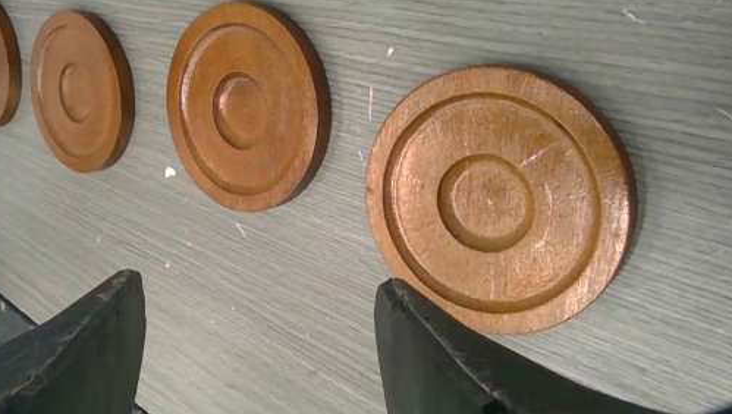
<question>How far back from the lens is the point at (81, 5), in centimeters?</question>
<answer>roughly 40.1 cm</answer>
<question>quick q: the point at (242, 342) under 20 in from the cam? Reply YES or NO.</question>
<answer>YES</answer>
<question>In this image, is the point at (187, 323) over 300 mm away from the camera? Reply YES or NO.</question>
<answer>YES</answer>
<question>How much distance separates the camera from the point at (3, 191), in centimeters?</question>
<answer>roughly 51.4 cm</answer>
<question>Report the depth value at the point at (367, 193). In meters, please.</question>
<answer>roughly 0.294 m</answer>
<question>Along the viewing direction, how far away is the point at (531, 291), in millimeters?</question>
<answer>roughly 263 mm</answer>
